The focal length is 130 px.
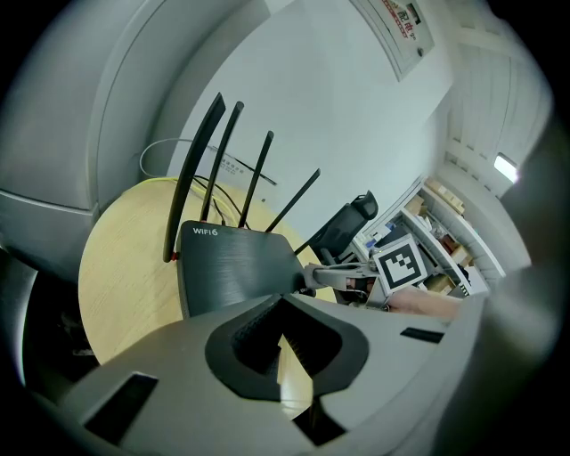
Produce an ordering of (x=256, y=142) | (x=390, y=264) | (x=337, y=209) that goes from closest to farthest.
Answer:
(x=390, y=264), (x=256, y=142), (x=337, y=209)

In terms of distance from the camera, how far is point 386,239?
132.8 centimetres

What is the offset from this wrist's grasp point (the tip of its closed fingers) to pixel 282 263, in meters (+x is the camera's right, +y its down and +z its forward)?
(-0.009, 0.026, 0.168)

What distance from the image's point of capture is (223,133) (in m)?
0.37

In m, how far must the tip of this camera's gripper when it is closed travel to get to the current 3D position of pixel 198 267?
0.12

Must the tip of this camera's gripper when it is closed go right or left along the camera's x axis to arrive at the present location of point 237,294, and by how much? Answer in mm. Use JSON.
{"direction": "left", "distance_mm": 70}

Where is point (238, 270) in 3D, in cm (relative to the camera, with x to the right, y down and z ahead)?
(-6.9, 6.8, 19.4)

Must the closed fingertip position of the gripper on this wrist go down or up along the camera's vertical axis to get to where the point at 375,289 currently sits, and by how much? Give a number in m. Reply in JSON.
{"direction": "down", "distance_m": 0.042}

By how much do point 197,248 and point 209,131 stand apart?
14.9 cm

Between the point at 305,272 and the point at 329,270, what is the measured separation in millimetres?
59

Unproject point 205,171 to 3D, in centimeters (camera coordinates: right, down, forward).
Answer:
(-28.3, -19.7, 42.9)

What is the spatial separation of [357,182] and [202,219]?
2.677 feet

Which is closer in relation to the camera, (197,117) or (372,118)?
(197,117)

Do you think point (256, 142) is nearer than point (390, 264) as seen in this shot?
No

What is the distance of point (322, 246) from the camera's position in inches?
42.90

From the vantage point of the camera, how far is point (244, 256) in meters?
0.22

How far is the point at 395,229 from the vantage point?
127.4 cm

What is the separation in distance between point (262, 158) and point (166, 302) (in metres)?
0.25

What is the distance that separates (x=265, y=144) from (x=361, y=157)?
650mm

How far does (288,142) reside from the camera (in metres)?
0.47

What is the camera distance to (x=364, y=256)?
1.19m

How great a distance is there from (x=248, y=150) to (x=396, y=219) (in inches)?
85.80

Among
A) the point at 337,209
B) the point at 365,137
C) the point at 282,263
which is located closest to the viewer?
the point at 282,263

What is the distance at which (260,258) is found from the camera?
0.801 ft

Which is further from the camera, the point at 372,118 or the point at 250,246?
the point at 372,118

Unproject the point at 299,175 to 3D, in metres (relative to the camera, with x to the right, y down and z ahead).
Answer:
(0.073, -0.228, 0.579)

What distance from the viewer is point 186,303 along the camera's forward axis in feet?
0.38
